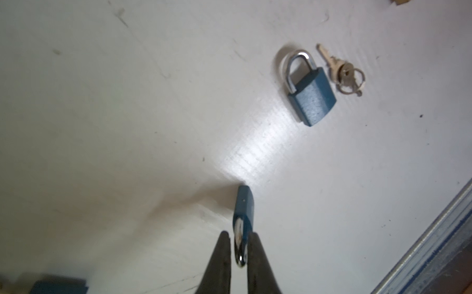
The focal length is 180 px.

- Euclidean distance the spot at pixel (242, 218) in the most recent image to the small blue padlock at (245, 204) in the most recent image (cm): 0.9
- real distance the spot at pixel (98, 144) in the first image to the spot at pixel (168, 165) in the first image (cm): 3.4
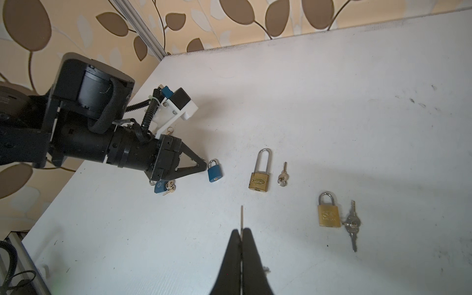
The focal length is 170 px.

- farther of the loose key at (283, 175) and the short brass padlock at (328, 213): loose key
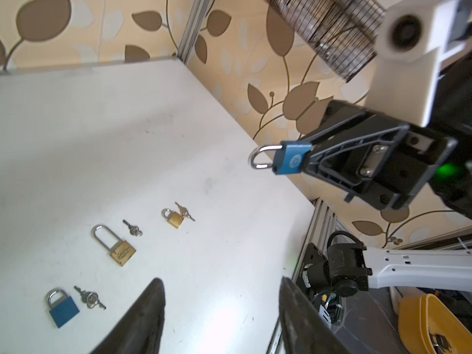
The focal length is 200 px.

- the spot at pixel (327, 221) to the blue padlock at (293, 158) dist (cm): 63.4
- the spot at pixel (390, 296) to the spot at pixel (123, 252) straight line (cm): 80.3
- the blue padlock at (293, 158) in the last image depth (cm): 14.7
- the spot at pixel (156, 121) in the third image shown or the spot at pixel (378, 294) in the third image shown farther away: spot at pixel (378, 294) in the third image shown
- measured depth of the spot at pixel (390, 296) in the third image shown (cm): 66.7
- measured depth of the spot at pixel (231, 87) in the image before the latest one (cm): 44.5
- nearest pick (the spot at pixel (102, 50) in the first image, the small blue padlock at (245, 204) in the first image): spot at pixel (102, 50) in the first image
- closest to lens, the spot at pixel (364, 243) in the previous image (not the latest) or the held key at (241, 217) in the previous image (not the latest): spot at pixel (364, 243) in the previous image (not the latest)
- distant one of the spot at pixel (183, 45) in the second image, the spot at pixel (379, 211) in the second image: spot at pixel (183, 45) in the second image
